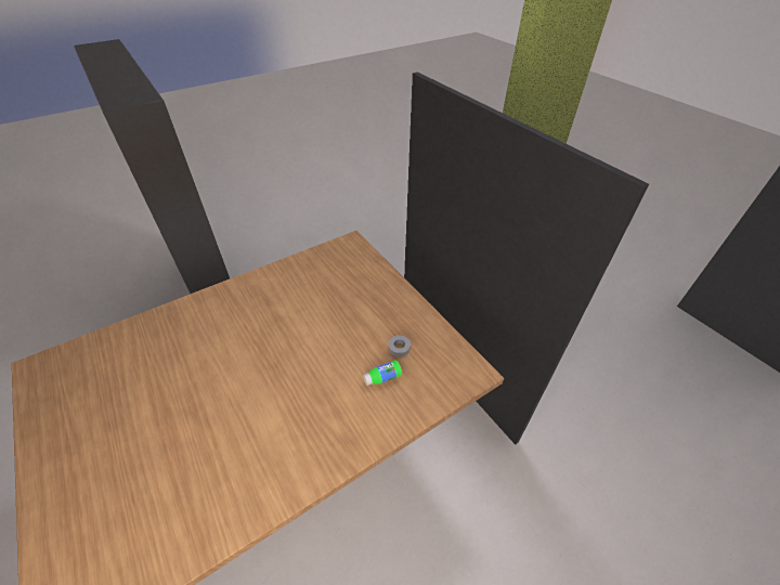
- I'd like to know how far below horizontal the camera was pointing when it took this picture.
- About 45°.
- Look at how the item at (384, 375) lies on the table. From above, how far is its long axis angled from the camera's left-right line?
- About 24°.
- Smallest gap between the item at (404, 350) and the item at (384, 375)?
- About 3.2 centimeters.
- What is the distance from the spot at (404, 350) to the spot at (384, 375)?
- About 10.9 centimeters.
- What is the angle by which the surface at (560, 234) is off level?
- About 90°.
